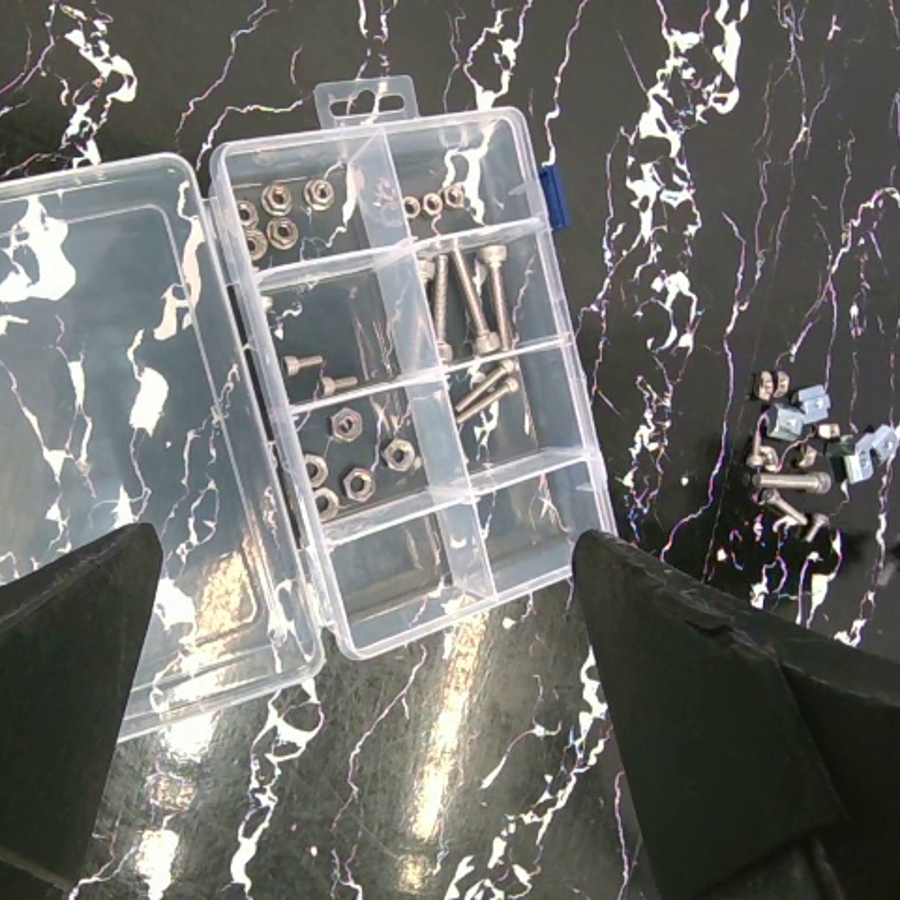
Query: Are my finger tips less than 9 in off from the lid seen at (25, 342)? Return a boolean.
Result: True
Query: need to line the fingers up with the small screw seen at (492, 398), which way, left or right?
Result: Right
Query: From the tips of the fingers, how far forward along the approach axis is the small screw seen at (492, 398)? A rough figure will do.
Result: Roughly 16 cm
